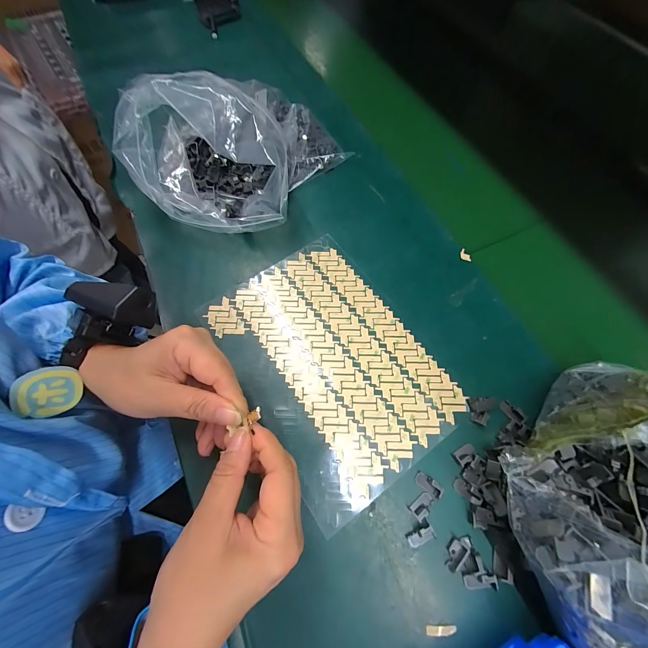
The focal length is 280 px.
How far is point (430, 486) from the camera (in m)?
0.23
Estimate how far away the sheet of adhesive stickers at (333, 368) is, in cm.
28.3
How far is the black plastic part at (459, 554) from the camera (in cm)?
21.7
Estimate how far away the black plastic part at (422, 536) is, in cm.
22.3
